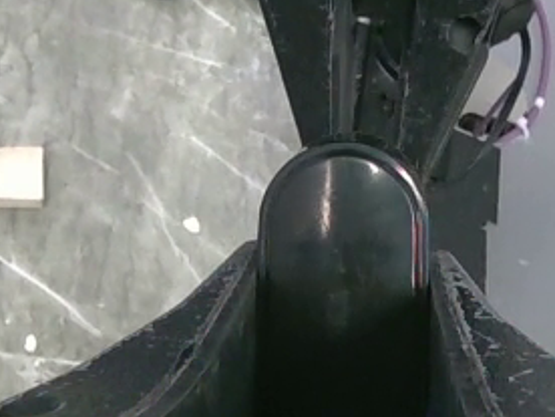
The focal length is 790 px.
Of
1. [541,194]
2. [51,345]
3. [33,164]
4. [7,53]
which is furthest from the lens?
[541,194]

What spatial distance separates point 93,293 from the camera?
422mm

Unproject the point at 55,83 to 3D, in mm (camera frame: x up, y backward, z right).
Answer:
(72, -469, -126)

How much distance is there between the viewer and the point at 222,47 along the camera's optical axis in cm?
52.3

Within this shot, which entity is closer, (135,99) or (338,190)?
(338,190)

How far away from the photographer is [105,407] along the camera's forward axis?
79 mm

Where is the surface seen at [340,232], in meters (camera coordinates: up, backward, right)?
(-0.004, -0.118, 0.010)

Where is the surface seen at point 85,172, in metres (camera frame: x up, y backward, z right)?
(0.021, -0.451, -0.104)

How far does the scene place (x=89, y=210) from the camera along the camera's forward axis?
1.448 ft

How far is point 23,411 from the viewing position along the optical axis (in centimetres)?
7.7

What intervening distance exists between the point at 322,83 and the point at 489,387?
113 millimetres

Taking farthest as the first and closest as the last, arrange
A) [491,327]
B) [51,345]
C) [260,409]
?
[51,345] → [491,327] → [260,409]

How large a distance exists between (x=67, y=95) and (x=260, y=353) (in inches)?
15.74

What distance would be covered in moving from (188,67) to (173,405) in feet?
1.456

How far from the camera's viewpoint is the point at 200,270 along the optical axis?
17.59 inches

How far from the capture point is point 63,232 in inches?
17.00

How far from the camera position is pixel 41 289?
1.359 ft

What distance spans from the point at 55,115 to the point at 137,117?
46mm

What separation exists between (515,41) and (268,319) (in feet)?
1.860

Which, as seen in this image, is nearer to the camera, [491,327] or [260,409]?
[260,409]

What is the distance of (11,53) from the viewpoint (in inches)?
18.46

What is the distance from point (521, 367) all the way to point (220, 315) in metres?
0.040

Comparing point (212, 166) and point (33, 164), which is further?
point (212, 166)
